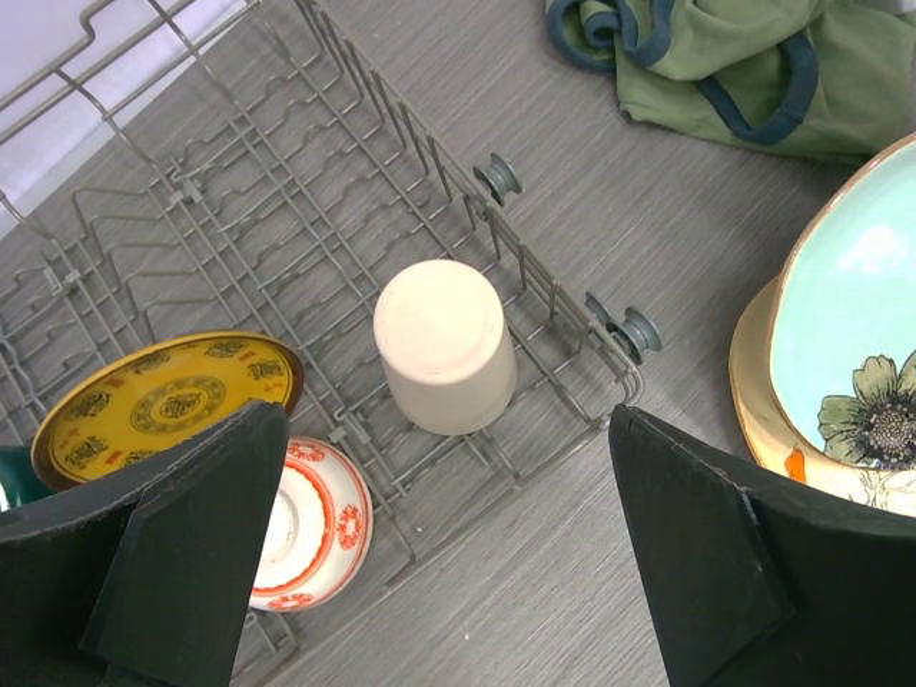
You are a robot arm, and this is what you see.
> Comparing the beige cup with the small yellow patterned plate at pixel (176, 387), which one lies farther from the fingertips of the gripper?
small yellow patterned plate
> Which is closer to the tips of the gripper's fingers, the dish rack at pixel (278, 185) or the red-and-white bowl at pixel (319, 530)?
red-and-white bowl
